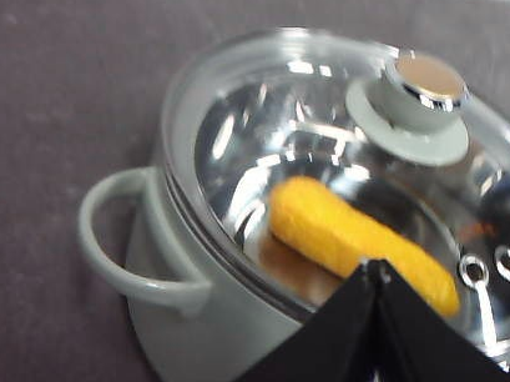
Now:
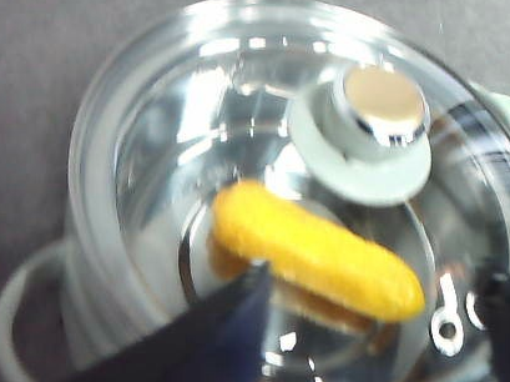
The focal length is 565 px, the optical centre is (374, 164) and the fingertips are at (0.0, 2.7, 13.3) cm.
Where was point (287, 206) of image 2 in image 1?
[336, 200]
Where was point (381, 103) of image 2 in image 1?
[427, 81]
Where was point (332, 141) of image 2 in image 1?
[382, 113]
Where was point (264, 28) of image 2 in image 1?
[332, 57]
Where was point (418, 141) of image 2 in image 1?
[458, 118]
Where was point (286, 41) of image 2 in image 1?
[347, 75]
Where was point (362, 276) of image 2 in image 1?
[400, 266]
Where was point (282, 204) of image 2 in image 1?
[332, 197]
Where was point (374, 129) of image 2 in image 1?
[420, 94]
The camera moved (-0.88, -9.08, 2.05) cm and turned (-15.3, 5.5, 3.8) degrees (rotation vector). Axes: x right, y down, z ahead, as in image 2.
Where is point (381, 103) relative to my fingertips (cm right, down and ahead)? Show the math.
Same point in image 1: (427, 81)
Lens distortion: small
With the camera's turn undone = (427, 81) rotated by (15.3, -5.5, -3.8) degrees = (363, -85)
Disparity in y = -85 - 103 = -188 px
Pixels from centre = -85 - 164 = -249 px
Depth = (focal length * move down - pixels from centre * move ahead) / disparity = (565 * (-9.08) - (-249) * 2.05) / (-188) = (-5130.2 - (-510.45)) / (-188) = -4619.75 / (-188) = 24.6 cm
Right of the camera = (x - centre x) * depth / focal length = (381 - 374) * 24.6 / 565 = 0.3 cm
Down from the camera = (y - centre y) * depth / focal length = (103 - 164) * 24.6 / 565 = -2.7 cm
From the fingertips = (right, down, depth) - fingertips = (0.3, -2.7, 24.6) - (0.0, 2.7, 13.3) = (0.3, -5.4, 11.3) cm
Between the fingers? no
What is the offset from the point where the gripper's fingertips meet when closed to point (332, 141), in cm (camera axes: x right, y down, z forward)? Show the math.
Same point in image 1: (382, 113)
Lens distortion: small
With the camera's turn undone = (382, 113) rotated by (15.3, -5.5, -3.8) degrees = (317, -46)
Disparity in y = -46 - 141 = -187 px
Pixels from centre = -46 - 164 = -210 px
Depth = (focal length * move down - pixels from centre * move ahead) / disparity = (565 * (-9.08) - (-210) * 2.05) / (-187) = (-5130.2 - (-430.5)) / (-187) = -4699.7 / (-187) = 25.1 cm
Right of the camera = (x - centre x) * depth / focal length = (332 - 374) * 25.1 / 565 = -1.9 cm
Down from the camera = (y - centre y) * depth / focal length = (141 - 164) * 25.1 / 565 = -1.0 cm
From the fingertips = (right, down, depth) - fingertips = (-1.9, -1.0, 25.1) - (0.0, 2.7, 13.3) = (-1.9, -3.7, 11.8) cm
Between the fingers? no
